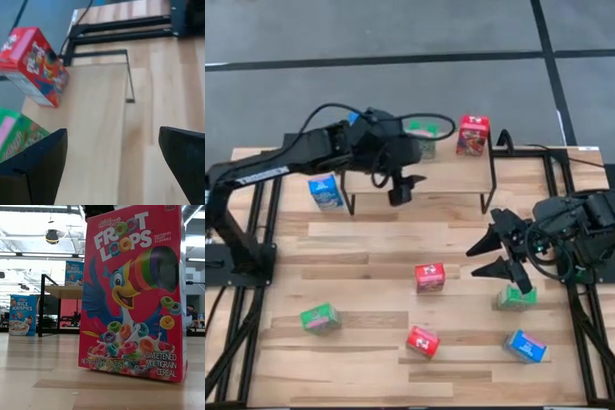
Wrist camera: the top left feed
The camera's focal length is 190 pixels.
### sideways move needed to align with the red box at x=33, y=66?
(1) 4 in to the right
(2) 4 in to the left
2

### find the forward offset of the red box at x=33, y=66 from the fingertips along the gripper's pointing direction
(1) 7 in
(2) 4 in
1

